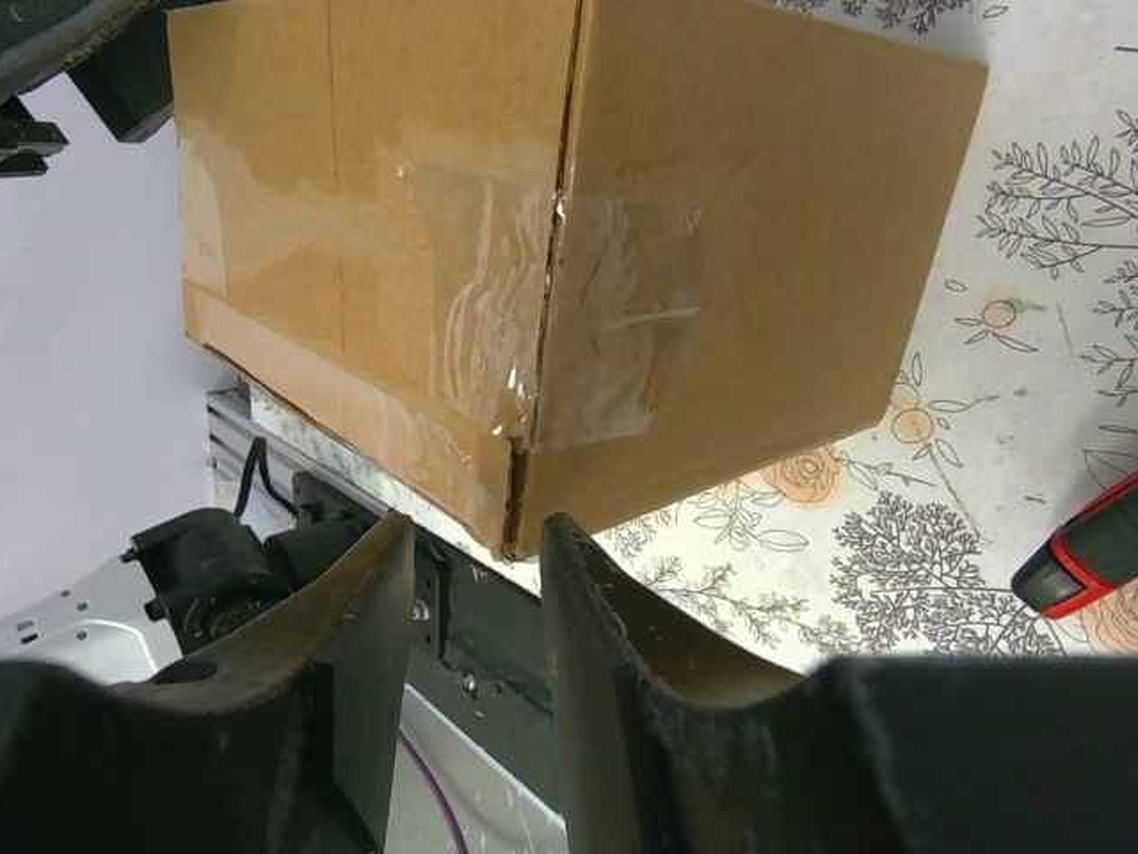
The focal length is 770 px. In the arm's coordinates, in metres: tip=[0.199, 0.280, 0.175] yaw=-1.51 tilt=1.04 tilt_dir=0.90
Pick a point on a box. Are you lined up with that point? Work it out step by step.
Box: at (564, 214)
Going straight down, the gripper lands at: (651, 478)
Offset right in the picture ≈ 0.012 m (measured parallel to the ground, though from here the point appears left of the landing spot)
Offset up in the picture ≈ 0.058 m
Picture right, in the arm's axes = (cos(yaw), sin(yaw)) = (cos(-1.51), sin(-1.51)) = (0.061, -0.998)
Picture up, in the arm's axes = (-sin(yaw), cos(yaw)) = (0.998, 0.061)
Move = offset right * picture right + offset up * picture up = 0.012 * (0.061, -0.998) + 0.058 * (0.998, 0.061) = (0.059, -0.008) m
Goal = tip + move = (0.199, 0.280) + (0.059, -0.008) = (0.258, 0.272) m
Distance to move = sqrt(0.059^2 + (-0.008)^2) = 0.060 m
Lined up (within 0.02 m)? 0.060 >= 0.02, so no
